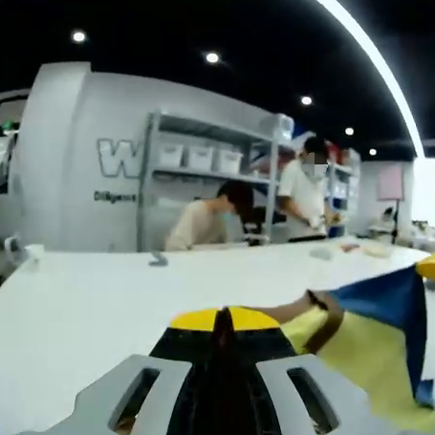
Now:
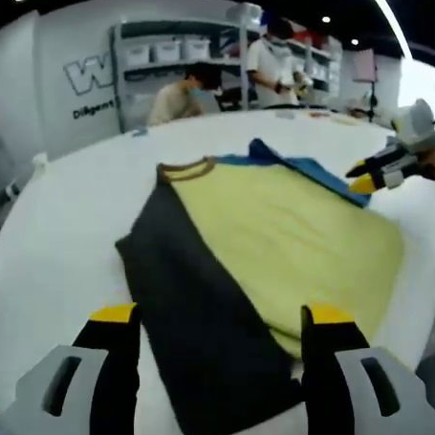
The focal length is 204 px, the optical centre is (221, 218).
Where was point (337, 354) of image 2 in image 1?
on the gripper
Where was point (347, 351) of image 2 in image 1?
on the gripper
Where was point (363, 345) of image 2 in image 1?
on the gripper
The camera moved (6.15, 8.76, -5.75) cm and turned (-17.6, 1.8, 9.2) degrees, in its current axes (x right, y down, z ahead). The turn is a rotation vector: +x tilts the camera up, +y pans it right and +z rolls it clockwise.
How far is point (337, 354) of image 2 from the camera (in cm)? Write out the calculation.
In image 1: it moves with the camera, so can't triangulate
Estimated depth: about 6.0 cm
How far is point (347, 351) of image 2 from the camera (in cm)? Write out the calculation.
In image 1: it moves with the camera, so can't triangulate
Estimated depth: about 6.0 cm
